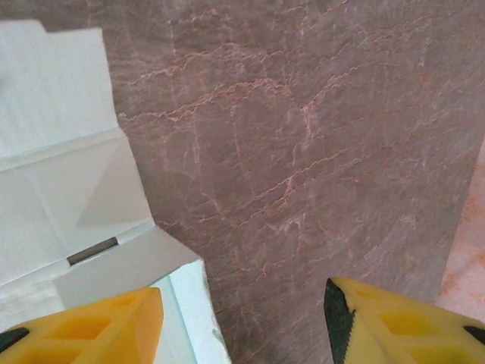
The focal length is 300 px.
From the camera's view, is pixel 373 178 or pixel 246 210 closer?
pixel 246 210

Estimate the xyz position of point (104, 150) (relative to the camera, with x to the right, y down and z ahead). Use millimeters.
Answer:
(-54, -13, 119)

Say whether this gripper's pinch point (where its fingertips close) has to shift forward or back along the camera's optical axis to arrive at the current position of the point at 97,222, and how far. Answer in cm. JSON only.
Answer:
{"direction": "forward", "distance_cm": 3.1}

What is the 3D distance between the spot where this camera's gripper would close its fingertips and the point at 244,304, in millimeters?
109

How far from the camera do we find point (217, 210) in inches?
6.30

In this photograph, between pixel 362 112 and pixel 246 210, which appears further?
pixel 362 112

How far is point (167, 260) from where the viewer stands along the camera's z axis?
0.12 metres

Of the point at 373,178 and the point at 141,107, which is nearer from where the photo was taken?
the point at 141,107

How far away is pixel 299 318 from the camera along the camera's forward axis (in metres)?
0.23

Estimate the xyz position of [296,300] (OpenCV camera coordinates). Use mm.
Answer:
(44, 90, 227)

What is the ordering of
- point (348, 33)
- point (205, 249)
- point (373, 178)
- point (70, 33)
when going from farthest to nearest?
point (373, 178)
point (348, 33)
point (205, 249)
point (70, 33)

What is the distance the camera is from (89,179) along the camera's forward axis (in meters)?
0.12

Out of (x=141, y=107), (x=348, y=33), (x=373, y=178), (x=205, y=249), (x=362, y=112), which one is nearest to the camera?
(x=141, y=107)

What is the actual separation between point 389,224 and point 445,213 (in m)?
0.15

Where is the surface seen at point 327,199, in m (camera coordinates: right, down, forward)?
(0.065, 0.012, 0.218)

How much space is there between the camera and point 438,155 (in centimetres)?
32.0

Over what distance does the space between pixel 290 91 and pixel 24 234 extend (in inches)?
5.65

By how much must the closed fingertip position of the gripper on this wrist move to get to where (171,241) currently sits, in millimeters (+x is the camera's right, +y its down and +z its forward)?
(-31, -9, 36)

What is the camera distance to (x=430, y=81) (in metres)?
0.27

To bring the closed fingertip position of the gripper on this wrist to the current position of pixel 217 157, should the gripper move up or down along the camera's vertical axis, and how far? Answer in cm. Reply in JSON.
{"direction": "up", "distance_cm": 4.8}

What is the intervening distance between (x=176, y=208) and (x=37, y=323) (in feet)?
0.27

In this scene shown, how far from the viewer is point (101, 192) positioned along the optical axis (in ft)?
0.40

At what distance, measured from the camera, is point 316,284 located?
238 mm

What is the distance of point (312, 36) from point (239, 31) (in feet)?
0.17

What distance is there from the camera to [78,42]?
0.343 ft

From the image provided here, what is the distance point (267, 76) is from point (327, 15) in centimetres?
5.7

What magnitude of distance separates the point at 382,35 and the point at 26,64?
214 millimetres
